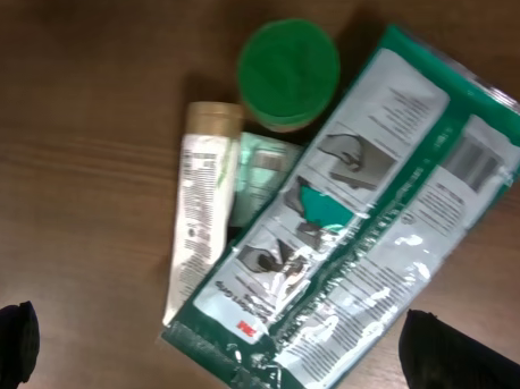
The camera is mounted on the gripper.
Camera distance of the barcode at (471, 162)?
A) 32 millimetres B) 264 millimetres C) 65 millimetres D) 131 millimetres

B

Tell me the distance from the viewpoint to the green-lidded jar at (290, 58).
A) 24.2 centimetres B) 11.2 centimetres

A

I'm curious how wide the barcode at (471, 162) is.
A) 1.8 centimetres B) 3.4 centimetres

B

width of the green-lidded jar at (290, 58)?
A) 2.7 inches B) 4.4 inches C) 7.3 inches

A

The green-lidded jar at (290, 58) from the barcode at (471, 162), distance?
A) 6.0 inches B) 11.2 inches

A

